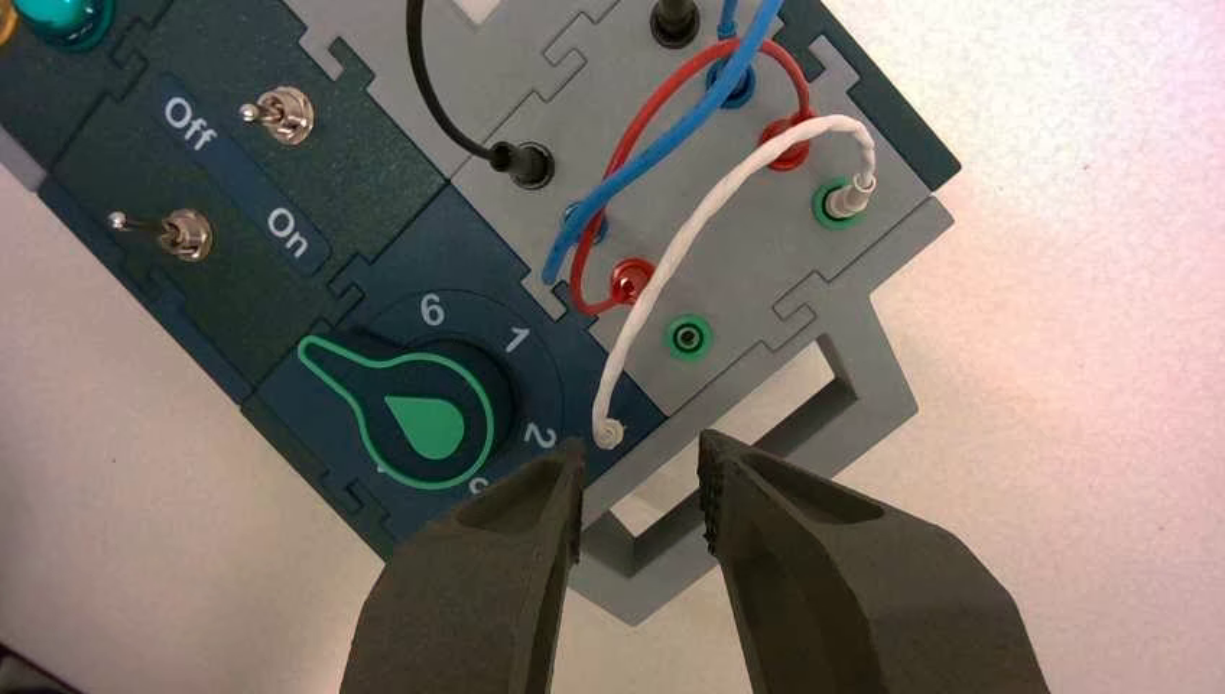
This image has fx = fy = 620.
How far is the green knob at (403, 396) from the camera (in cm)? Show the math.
Actual size ≈ 4.2 cm
Opposite edges: (357, 430), (474, 346)
Size in the image = √((474 - 357)² + (430 - 346)²) = 144 px
Depth = focal length · actual size / size in the image = 620 · 4.2 / 144 = 18.1 cm
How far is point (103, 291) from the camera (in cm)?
30.4
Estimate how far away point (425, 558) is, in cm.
7.7
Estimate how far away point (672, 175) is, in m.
0.178
